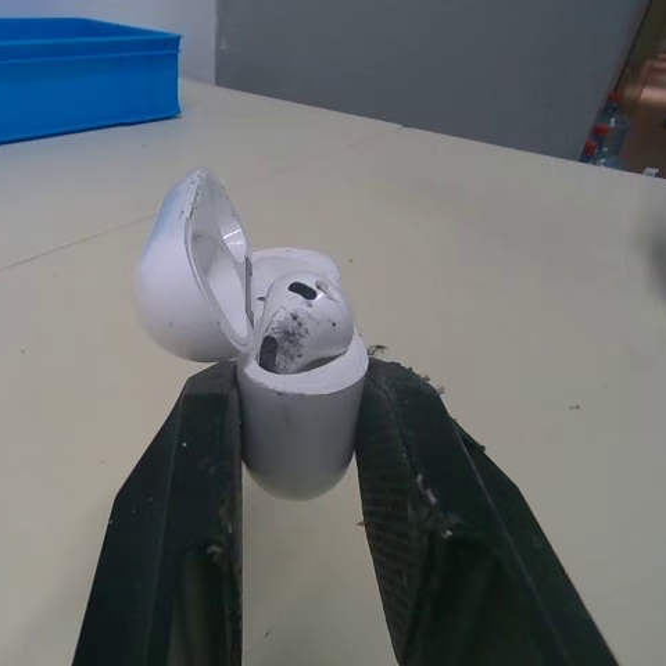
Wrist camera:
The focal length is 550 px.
Would swinging the camera right bring the lid closer to the middle of the image?
no

If the aim is to nudge the lid so it ends up nearer the earbud near (305,322), should the gripper contact the lid on its left or right side from the camera's perspective?
left

